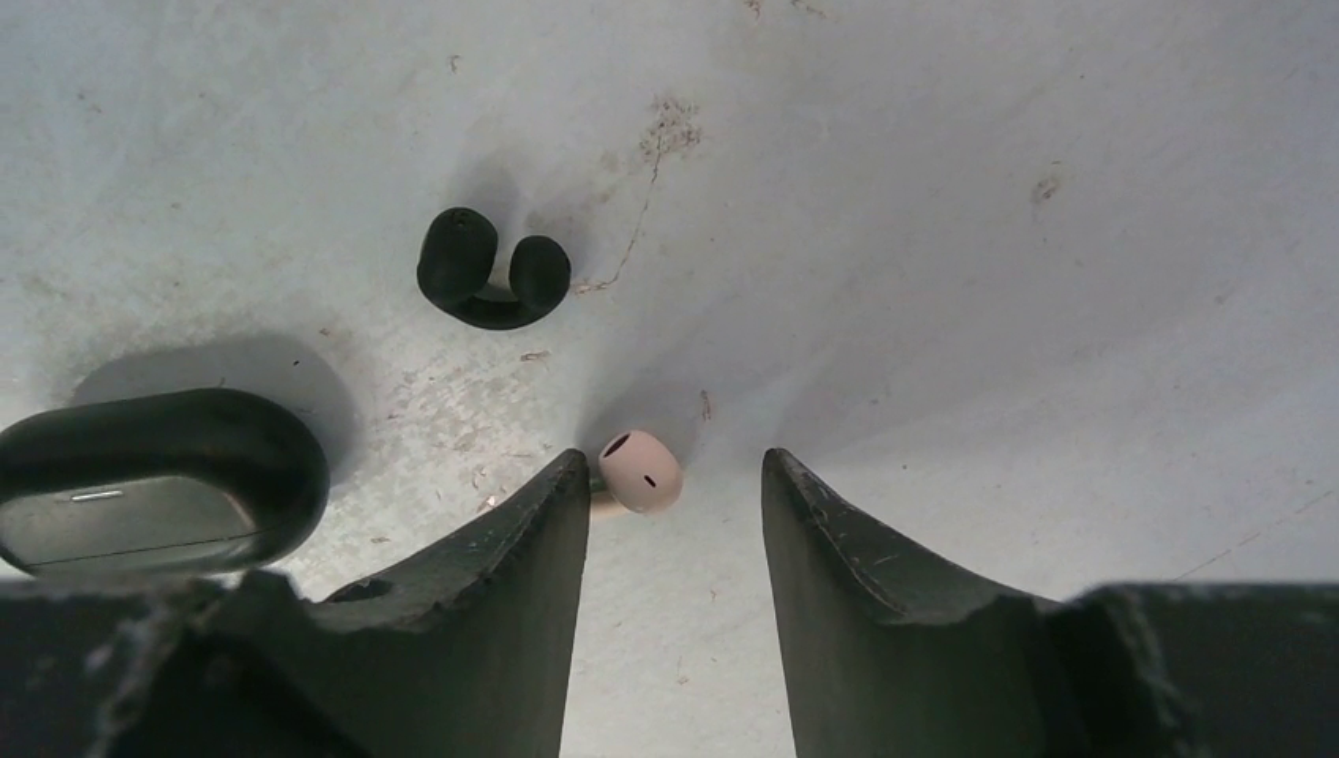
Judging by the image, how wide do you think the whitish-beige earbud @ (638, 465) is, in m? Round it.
0.02 m
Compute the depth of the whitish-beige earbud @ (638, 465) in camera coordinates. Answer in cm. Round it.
15 cm
